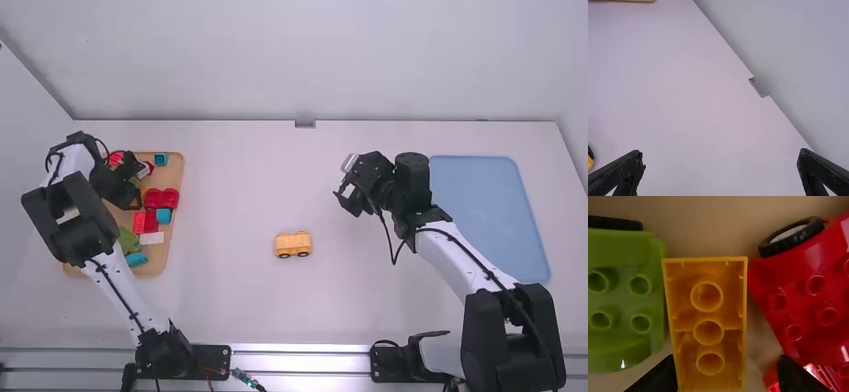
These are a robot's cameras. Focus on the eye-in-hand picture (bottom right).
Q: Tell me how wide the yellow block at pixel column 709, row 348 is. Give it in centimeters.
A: 3.3 centimeters
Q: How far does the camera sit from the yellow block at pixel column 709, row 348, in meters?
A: 0.089 meters
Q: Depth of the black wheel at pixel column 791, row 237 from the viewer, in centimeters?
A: 7.3 centimeters
